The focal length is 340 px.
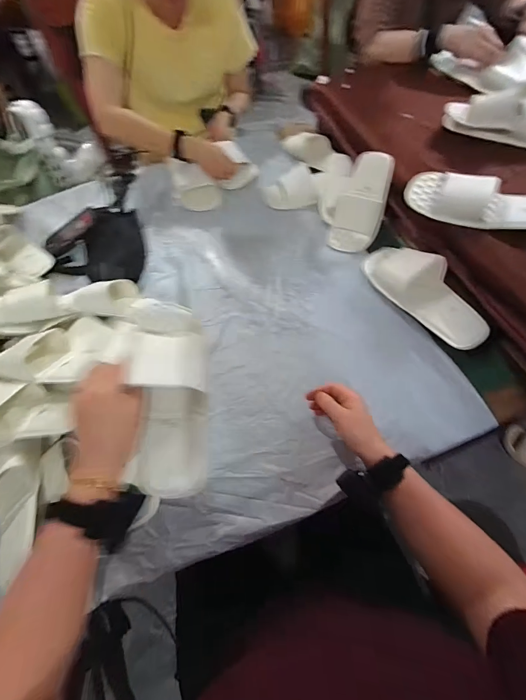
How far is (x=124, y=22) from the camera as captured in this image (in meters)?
0.79

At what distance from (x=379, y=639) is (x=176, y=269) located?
737mm

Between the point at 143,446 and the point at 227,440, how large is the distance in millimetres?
177

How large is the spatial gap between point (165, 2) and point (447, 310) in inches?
35.91

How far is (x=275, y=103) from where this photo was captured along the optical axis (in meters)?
2.26

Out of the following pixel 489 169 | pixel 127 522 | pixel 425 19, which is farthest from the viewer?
pixel 425 19

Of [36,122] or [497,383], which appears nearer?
[497,383]

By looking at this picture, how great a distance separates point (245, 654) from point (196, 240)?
0.78 meters

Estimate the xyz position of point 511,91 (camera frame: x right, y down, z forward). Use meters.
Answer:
(0.495, -0.515, 0.676)

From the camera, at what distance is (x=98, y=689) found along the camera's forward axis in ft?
2.74

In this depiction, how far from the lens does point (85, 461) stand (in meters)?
0.36

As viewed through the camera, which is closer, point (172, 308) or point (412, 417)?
point (172, 308)

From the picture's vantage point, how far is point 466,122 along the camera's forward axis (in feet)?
2.38

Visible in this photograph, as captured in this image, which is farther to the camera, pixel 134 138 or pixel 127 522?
pixel 134 138

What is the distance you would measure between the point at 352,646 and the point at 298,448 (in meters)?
0.28

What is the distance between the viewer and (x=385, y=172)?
0.73m

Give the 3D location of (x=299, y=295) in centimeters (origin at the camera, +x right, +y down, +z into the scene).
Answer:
(7.5, -11.1, 69.5)

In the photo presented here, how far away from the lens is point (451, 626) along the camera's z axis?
1.368ft

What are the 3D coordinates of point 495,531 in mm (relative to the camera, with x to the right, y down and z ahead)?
(666, 522, 973)

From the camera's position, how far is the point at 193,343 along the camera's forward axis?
44.3 cm

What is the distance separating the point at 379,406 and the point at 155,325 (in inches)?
15.77

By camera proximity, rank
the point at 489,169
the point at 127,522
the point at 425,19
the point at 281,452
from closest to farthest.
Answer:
the point at 127,522 → the point at 281,452 → the point at 489,169 → the point at 425,19

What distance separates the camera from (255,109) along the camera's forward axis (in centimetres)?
233.2
